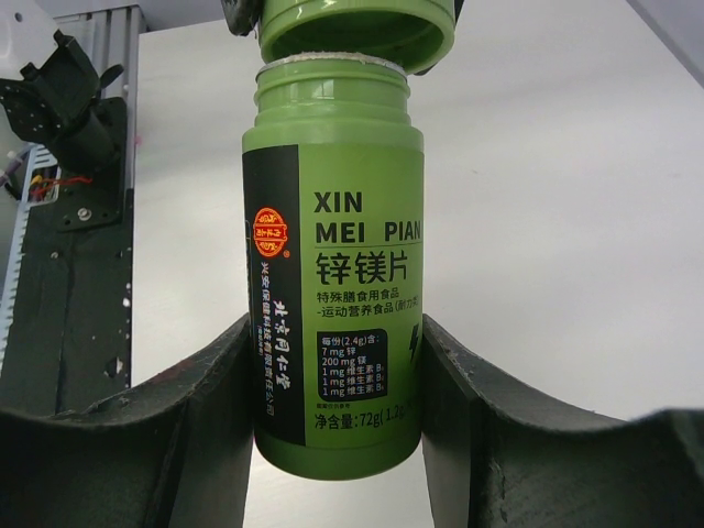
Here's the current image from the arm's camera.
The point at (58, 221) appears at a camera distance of 46.8 centimeters.
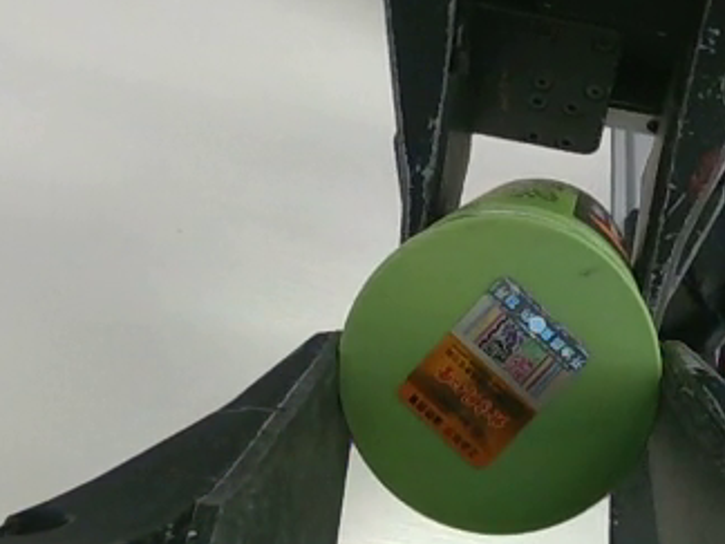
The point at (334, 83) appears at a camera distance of 66.4 centimeters.
